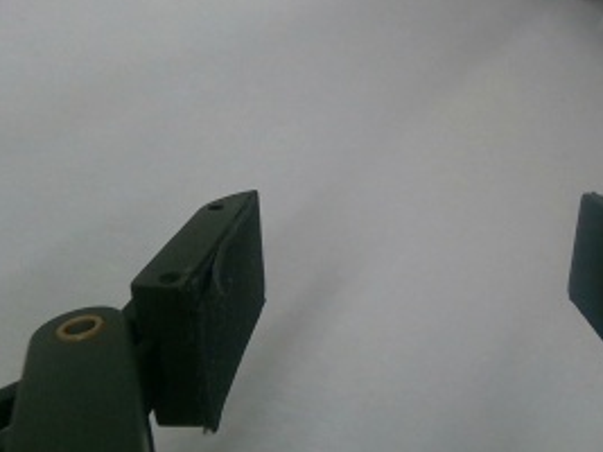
Q: What's the spatial distance between the spot at <355, 215> and the spot at <412, 410>, in millimetres? Leave out the unit.
A: 69
Q: The spot at <412, 410> is how far from the camera, in millimetres? Leave out the unit.
A: 151
Q: How far is the spot at <364, 84> from where the picture was taken, in millimetres? Leave out the unit.
A: 210
Q: Between the spot at <468, 215> and the spot at <520, 98>, what's the distance, in millimetres? Leave out the unit.
A: 84
Q: how far away is the spot at <520, 98> from the camera in this shot
(in millimetres) Leave out the unit.
A: 232
Q: I want to know how far the spot at <479, 247> is from the camera. (in millimetres) Leave out the unit.
A: 185
